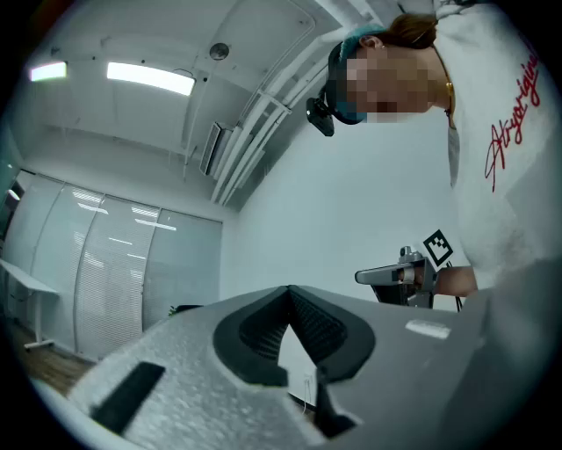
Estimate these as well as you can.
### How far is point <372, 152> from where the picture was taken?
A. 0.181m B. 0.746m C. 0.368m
B. 0.746m

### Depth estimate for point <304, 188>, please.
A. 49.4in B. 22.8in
A. 49.4in

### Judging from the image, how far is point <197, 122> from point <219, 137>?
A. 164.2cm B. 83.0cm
B. 83.0cm

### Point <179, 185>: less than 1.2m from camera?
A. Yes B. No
B. No

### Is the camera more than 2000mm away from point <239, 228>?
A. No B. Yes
B. Yes

